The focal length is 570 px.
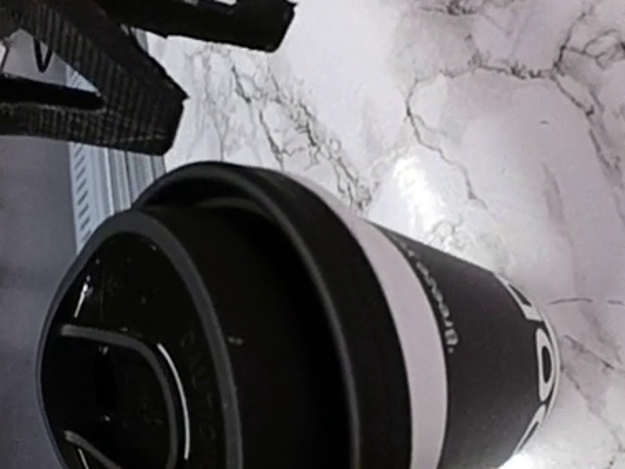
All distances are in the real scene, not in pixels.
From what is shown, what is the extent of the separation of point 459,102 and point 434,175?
0.03 metres

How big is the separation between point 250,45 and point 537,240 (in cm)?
10.7

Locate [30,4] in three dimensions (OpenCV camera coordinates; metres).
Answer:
(-0.051, -0.042, 0.089)

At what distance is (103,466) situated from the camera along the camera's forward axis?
9.7 cm

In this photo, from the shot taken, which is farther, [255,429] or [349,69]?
[349,69]

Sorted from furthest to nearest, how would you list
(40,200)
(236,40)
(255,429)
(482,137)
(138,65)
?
(40,200) → (482,137) → (236,40) → (138,65) → (255,429)

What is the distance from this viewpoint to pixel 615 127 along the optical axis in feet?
0.53

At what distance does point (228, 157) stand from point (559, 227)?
0.571 feet

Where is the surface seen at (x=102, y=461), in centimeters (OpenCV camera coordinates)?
(-3.9, 4.3, 9.7)

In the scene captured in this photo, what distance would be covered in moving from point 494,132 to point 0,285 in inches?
20.61

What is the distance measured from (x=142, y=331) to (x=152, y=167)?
272 millimetres

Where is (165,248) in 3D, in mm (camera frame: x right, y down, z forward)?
(-21, 2, 81)

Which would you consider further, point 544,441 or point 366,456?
point 544,441

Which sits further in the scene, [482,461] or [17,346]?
[17,346]

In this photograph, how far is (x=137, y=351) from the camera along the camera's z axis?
0.297 ft

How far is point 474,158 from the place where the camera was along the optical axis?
195 mm

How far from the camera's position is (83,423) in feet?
0.34

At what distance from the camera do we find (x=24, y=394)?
45.9 cm

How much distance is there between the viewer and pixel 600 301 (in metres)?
0.16

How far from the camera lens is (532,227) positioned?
0.18 metres

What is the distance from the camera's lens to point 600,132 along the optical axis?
0.538 ft

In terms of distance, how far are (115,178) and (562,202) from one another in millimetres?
301

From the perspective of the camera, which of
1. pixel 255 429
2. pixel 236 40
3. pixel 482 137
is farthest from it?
pixel 482 137
